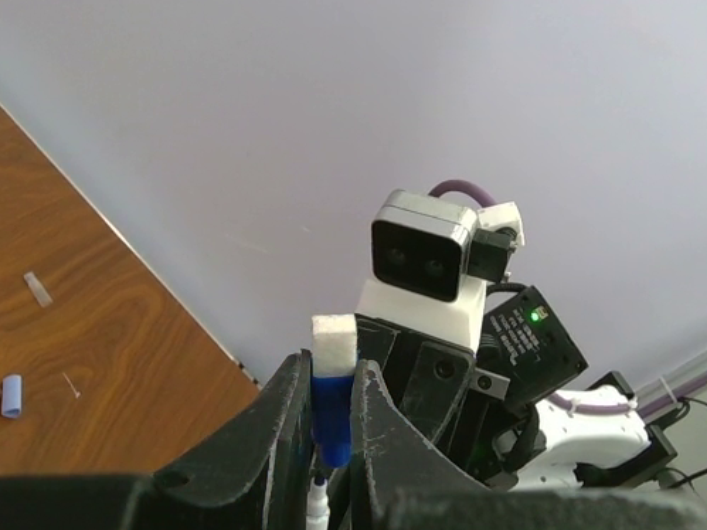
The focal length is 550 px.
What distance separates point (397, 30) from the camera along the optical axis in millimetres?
625

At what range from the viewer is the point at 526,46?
2.023ft

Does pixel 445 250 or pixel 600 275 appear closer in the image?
pixel 445 250

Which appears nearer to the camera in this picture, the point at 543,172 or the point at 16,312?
the point at 16,312

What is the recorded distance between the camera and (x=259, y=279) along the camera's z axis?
737 millimetres

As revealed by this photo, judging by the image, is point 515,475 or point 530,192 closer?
point 515,475

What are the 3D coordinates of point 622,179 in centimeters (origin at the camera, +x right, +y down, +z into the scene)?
(32.1, -10.2, 65.2)

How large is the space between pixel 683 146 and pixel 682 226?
0.10 m

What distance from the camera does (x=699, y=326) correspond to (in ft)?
2.30

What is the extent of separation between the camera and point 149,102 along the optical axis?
2.219 ft

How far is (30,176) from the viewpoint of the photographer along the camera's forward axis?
1.951 ft

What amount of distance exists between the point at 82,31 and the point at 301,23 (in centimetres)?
26.1

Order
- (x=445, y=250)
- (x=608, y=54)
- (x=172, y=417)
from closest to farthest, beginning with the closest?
(x=445, y=250)
(x=172, y=417)
(x=608, y=54)

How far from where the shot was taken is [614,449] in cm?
47.4

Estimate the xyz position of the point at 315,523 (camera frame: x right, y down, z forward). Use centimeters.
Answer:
(-1.2, 7.8, 16.4)

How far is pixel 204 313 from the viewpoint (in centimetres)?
74.8

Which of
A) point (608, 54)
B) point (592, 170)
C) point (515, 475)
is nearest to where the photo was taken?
point (515, 475)

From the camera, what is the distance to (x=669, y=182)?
64.9 cm

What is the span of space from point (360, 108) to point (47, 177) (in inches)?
14.24

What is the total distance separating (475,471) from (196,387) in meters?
0.37

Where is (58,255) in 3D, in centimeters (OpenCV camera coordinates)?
(-29.6, -0.9, 55.6)

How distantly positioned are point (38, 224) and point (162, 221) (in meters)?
0.18

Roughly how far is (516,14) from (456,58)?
0.253ft
